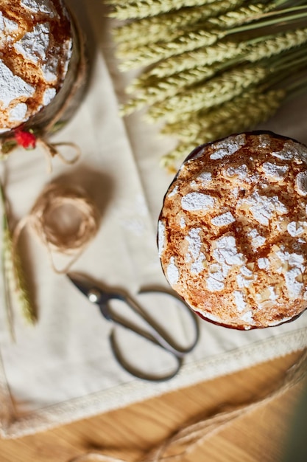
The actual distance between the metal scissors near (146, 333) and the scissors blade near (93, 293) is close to 0.048 m.
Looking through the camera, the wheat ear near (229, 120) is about 0.507 m away.
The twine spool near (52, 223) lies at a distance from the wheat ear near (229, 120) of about 0.147 m.
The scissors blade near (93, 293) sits 0.543 m from the camera.
